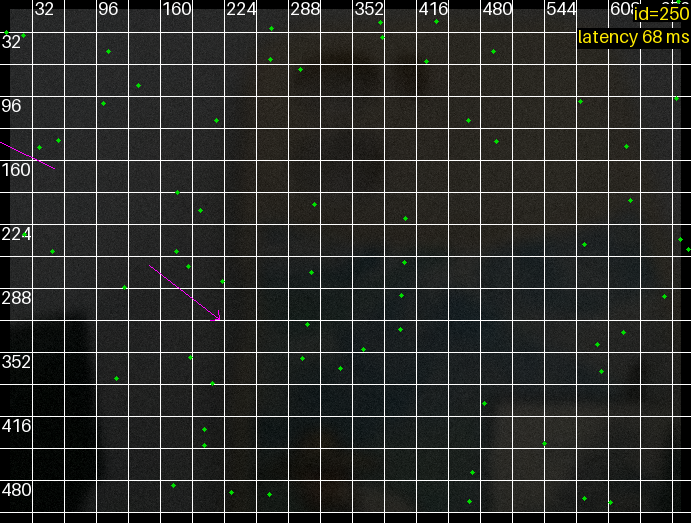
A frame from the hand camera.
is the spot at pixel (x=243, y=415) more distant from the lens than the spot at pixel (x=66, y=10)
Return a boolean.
false
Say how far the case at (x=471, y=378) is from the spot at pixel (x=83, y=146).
10.1 cm
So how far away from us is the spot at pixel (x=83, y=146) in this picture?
16.8 cm
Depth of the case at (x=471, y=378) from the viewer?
12.4 cm
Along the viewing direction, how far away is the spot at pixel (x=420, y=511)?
11.4 cm
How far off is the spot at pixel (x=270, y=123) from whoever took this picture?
15.4 cm
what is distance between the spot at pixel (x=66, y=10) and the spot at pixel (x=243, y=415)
12.0 cm
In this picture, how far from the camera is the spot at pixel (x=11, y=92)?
17.6 cm
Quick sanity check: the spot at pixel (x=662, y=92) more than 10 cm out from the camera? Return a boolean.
true
